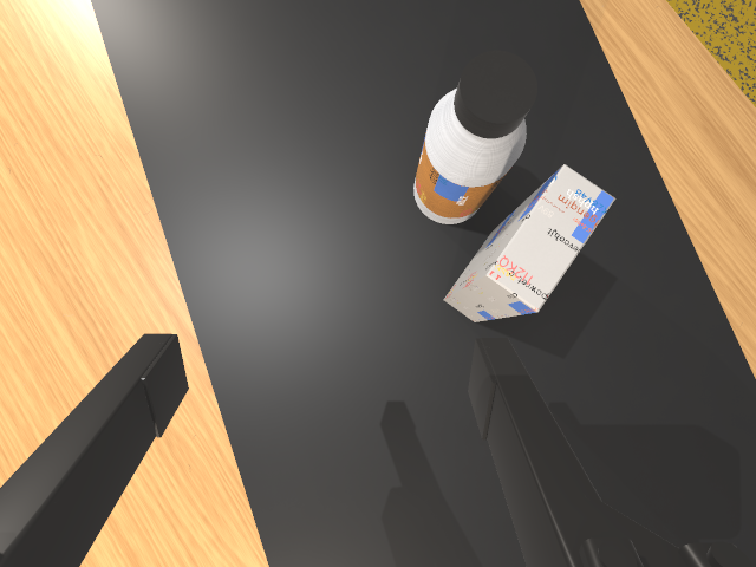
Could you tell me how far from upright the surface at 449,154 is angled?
about 23°
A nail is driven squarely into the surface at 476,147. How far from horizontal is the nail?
about 23°
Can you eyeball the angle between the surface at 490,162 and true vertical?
about 23°
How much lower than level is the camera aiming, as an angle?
about 83°
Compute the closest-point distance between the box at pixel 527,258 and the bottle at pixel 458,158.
about 1.6 cm
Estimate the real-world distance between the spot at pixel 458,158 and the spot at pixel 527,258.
about 5.7 cm
